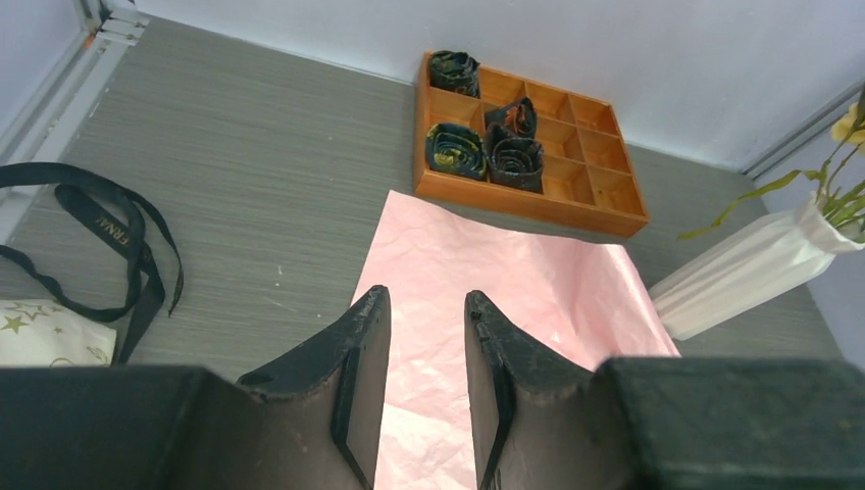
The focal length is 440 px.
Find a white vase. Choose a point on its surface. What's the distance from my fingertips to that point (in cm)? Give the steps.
Where the fingertips would meet: pixel (424, 300), depth ≈ 14.9 cm
White vase: pixel (779, 252), depth ≈ 44.7 cm
Ahead = object depth − fingertip depth = 44.7 − 14.9 = 29.8 cm
Right of the fingertips ≈ 35.9 cm
Down from the fingertips ≈ -1.3 cm
Total distance = √(ahead² + right² + down²) = √(29.8² + 35.9² + (-1.3)²) = 46.7 cm
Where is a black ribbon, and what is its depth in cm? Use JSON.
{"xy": [82, 184], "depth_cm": 44.4}
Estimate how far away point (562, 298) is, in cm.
55.7
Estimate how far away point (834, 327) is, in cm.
71.3
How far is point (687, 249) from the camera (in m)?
0.70
